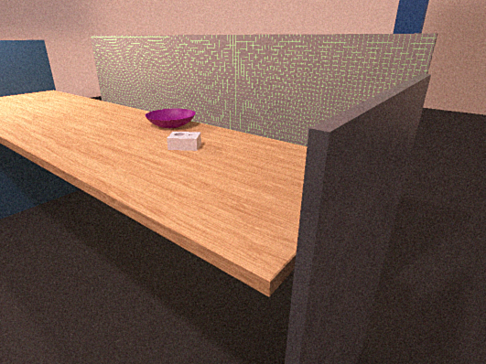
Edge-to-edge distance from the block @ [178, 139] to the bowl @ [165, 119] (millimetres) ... 113
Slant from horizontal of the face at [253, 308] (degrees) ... 0
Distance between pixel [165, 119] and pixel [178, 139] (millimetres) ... 322
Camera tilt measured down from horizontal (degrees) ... 26
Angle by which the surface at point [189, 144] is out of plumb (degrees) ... 0
